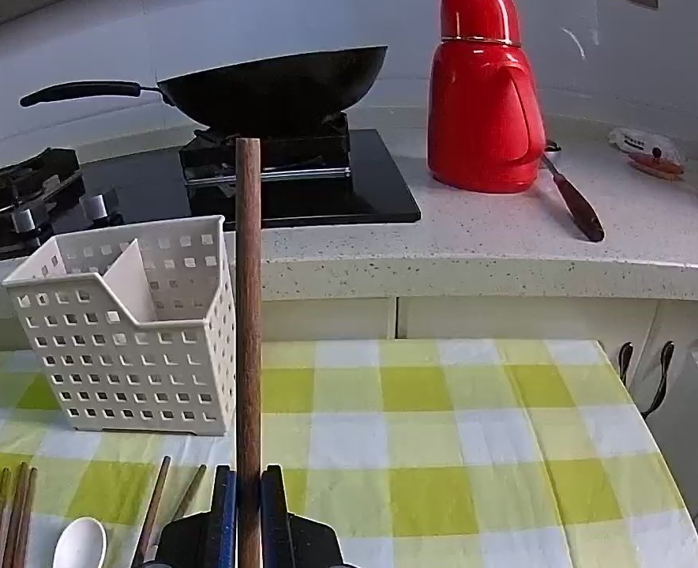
pixel (394, 351) distance from lens = 17.5in
viewer distance to pixel (560, 328) = 18.1in
pixel (507, 517) distance to camera = 11.1in
extra depth of pixel (35, 24) over pixel (466, 563) = 20.2in
depth to the white perforated basket at pixel (125, 347) = 12.0in
distance camera to pixel (618, 133) = 33.3in
pixel (31, 61) distance from viewpoint = 31.7in
